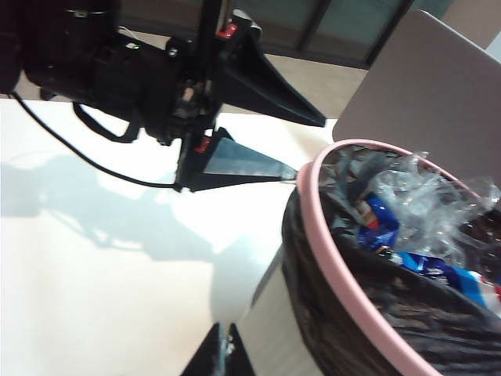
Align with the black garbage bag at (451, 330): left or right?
right
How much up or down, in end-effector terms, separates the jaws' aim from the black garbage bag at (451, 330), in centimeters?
9.6 down
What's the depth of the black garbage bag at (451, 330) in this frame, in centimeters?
20.5
